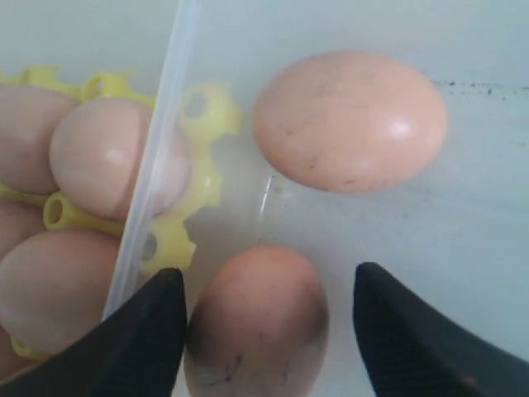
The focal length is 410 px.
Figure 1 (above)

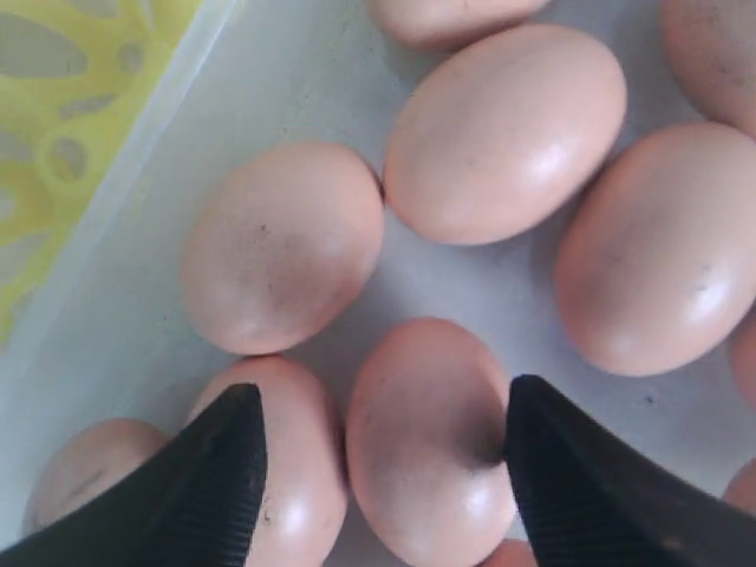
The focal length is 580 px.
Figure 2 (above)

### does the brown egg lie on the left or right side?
right

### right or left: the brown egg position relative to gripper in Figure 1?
right

